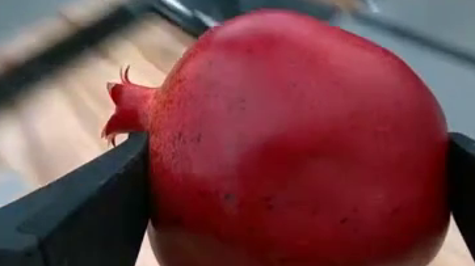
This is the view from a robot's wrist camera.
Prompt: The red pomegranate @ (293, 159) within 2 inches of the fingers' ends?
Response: yes

